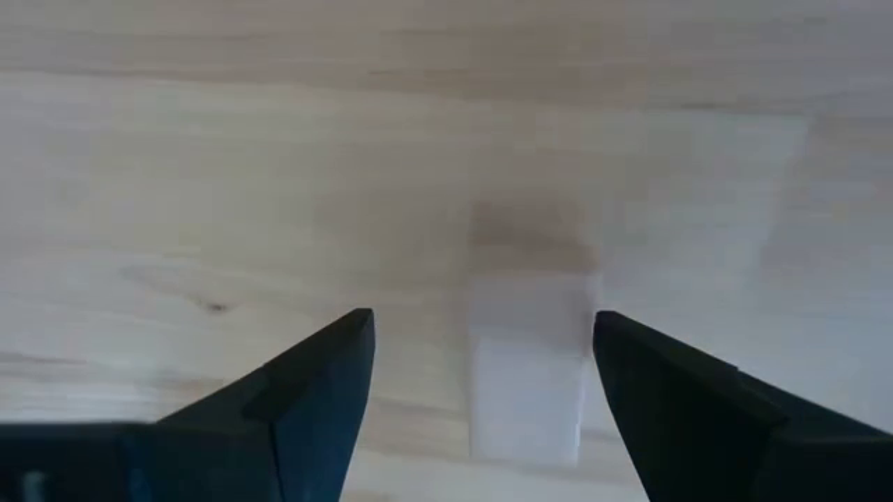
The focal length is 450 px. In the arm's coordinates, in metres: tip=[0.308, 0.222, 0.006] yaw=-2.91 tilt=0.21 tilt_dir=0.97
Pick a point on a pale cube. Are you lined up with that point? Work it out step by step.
Pale cube: pixel (528, 367)
Going straight down, the gripper lands at: (488, 303)
Gap right in the picture: about 0.012 m
Gap up in the picture: about -0.020 m
Picture right, in the arm's axes = (cos(yaw), sin(yaw)) = (cos(-2.91), sin(-2.91)) = (-0.973, -0.230)
Picture up, in the arm's axes = (-sin(yaw), cos(yaw)) = (0.230, -0.973)
Move = gap right * picture right + gap up * picture up = 0.012 * (-0.973, -0.230) + (-0.020) * (0.230, -0.973) = (-0.016, 0.017) m
New position = tip + move = (0.308, 0.222) + (-0.016, 0.017) = (0.292, 0.239) m
Distance to move = sqrt((-0.016)^2 + 0.017^2) = 0.023 m
Lined up (within 0.02 m)? 0.023 >= 0.02, so no
